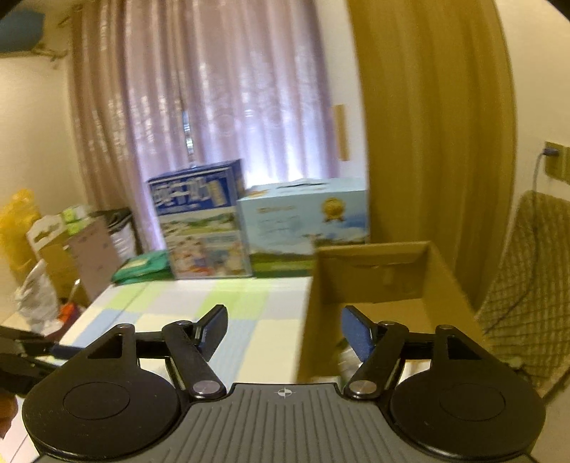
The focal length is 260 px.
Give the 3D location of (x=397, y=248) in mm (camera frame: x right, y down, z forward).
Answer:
(196, 3, 431)

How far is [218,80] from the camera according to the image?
125.6 cm

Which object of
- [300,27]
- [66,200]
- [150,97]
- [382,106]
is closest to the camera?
[382,106]

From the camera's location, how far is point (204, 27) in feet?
3.549

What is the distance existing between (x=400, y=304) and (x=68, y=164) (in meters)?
2.278

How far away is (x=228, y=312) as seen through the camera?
1.759 feet

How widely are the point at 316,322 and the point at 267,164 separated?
118.6cm

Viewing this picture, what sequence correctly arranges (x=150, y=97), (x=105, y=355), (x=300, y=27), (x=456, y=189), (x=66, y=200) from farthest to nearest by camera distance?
(x=66, y=200), (x=150, y=97), (x=300, y=27), (x=456, y=189), (x=105, y=355)

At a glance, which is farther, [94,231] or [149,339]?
[94,231]

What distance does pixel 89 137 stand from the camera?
1443 millimetres

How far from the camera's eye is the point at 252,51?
116.3 cm

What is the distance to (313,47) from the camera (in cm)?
110.5

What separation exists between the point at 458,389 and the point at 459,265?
83.8 cm

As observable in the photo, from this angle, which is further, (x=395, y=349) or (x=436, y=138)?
(x=436, y=138)

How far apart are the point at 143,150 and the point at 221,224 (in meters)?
1.248

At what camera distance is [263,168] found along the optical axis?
4.771 feet

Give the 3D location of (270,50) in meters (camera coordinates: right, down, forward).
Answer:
(-0.073, -1.048, 1.149)

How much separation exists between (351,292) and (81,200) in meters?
2.113

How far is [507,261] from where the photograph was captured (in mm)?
564

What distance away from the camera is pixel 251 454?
1.48 inches

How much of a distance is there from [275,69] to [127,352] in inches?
58.83

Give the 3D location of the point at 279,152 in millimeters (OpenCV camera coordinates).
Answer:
(-24, -509, 1400)

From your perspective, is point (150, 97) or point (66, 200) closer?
point (150, 97)
